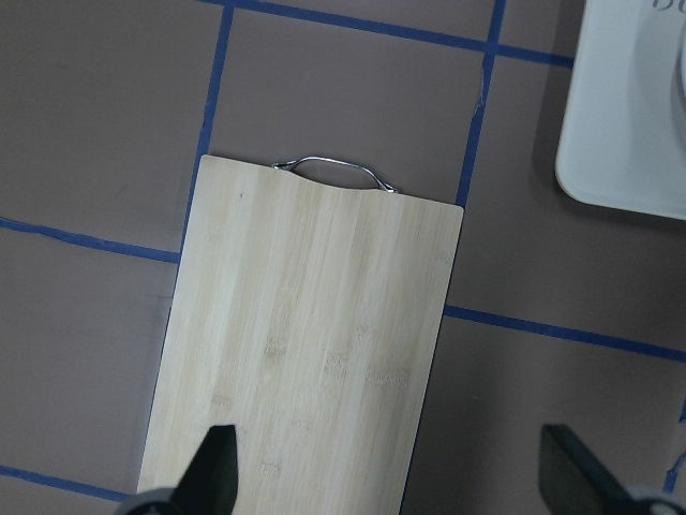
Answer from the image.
**The surface at (451, 37) is how far from the camera in cm? Return JSON.**
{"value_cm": 44.6}

**What's the camera depth reading for the surface at (27, 227) in cm? Return JSON.**
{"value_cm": 46.8}

**Need depth of the surface at (240, 293) from the camera. [cm] Return JSON.**
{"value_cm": 44.8}

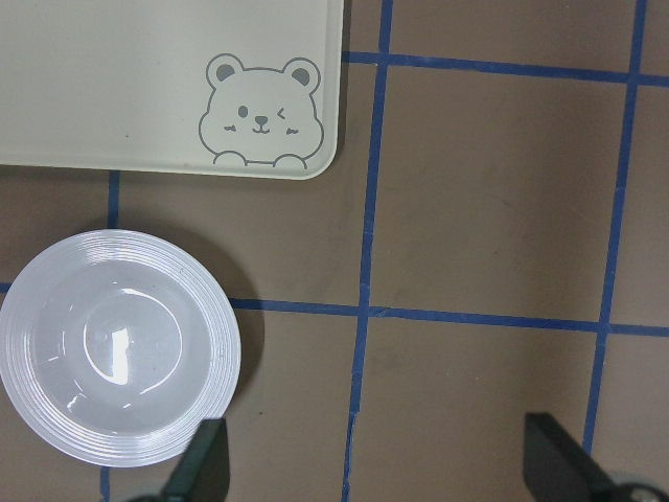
**The surface at (346, 355) is how far from the camera in cm? Return JSON.**
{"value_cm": 47.8}

**What's the camera depth reading for the surface at (506, 134) in cm? Return JSON.**
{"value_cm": 45.6}

**Need depth of the surface at (386, 88) from the camera. [cm] Return JSON.**
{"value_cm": 45.1}

